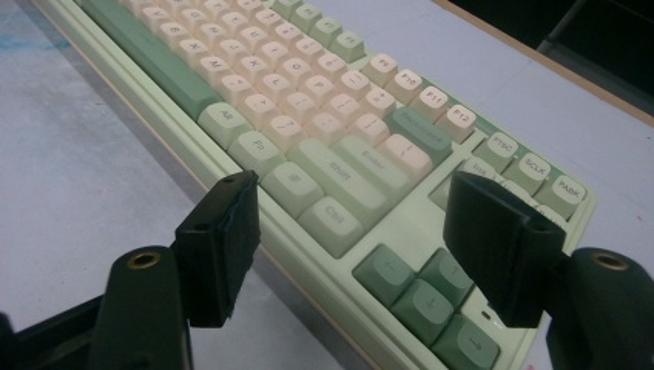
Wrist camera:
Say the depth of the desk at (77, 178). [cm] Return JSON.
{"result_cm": 15.0}
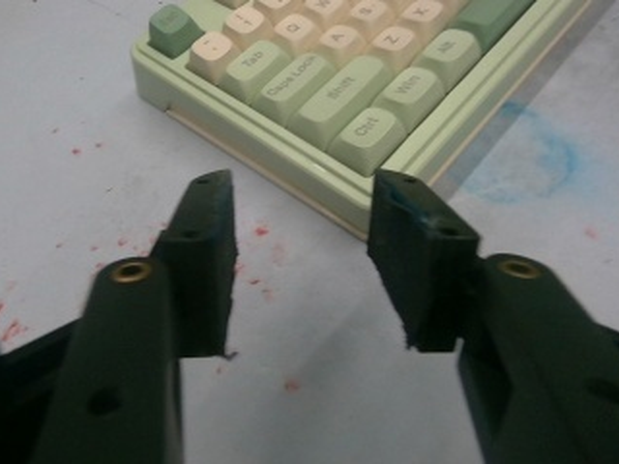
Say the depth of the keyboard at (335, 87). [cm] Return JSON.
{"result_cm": 15.1}
